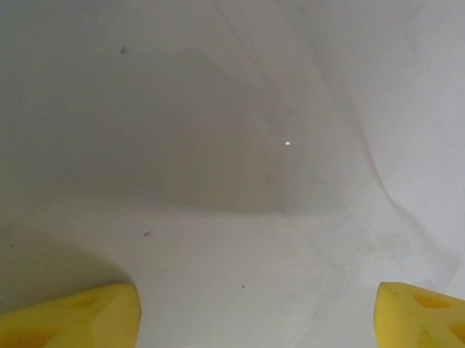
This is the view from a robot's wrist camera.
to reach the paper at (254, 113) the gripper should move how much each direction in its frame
Left: 0.0 inches, up: 1.7 inches and forward: 0.5 inches.
